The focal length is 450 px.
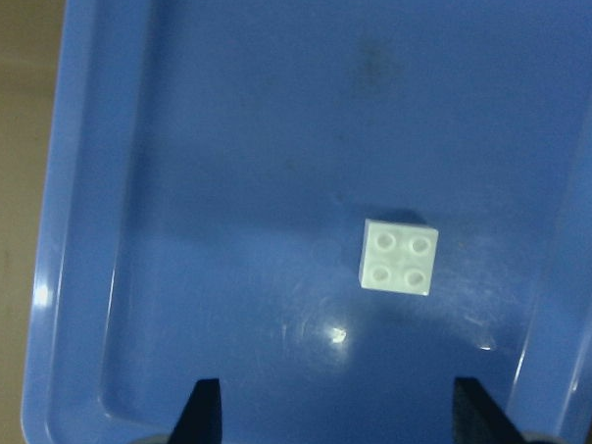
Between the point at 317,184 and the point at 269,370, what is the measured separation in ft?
0.341

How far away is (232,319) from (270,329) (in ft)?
0.068

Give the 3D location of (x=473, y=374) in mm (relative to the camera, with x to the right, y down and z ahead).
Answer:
(95, 81, 239)

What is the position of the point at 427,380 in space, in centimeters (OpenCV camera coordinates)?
(7.1, 8.5, 24.1)

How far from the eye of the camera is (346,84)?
22.5 cm

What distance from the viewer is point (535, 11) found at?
0.215 m

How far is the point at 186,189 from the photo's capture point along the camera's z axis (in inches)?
9.31

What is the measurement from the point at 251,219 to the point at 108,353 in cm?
10.9

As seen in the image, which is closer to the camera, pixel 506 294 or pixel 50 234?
pixel 50 234

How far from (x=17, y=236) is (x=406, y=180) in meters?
0.209

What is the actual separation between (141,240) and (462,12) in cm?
19.7

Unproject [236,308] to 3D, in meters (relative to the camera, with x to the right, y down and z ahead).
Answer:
(-0.032, 0.046, 0.243)

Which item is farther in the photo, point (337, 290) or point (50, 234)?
point (337, 290)

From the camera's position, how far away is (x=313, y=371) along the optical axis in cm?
24.4

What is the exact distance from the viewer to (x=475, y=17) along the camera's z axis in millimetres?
217

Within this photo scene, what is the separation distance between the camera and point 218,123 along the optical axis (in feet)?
0.760

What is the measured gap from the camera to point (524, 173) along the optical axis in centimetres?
22.4

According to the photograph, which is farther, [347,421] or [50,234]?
[347,421]

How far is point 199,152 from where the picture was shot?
0.234 metres

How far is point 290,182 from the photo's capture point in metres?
0.233

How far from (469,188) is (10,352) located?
0.265 meters
